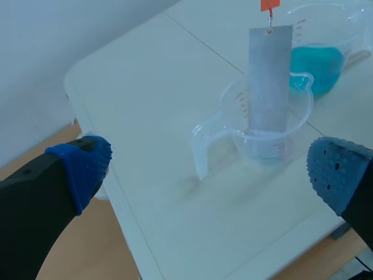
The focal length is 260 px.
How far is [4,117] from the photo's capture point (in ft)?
2.347

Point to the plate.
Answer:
(270, 85)

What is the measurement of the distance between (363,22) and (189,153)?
0.297 meters

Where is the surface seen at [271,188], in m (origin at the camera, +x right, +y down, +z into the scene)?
(0.102, 0.058, 0.308)

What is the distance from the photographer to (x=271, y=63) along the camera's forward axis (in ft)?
0.899

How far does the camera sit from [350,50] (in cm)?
36.8

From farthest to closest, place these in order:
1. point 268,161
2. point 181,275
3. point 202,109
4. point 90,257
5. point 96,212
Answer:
point 96,212, point 90,257, point 202,109, point 268,161, point 181,275

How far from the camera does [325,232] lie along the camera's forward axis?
10.58 inches

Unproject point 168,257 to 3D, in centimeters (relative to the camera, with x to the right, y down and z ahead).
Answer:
(-2.1, 13.6, 29.5)

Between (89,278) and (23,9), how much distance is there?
61.8cm

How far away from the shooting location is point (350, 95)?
0.346 metres

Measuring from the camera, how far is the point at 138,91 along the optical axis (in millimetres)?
468

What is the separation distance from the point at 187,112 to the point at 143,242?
0.665 feet

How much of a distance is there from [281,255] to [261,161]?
4.42 inches

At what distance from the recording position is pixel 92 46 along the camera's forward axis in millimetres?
720

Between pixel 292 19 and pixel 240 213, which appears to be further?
pixel 292 19

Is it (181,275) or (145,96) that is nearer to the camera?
(181,275)

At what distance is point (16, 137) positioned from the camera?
0.774m
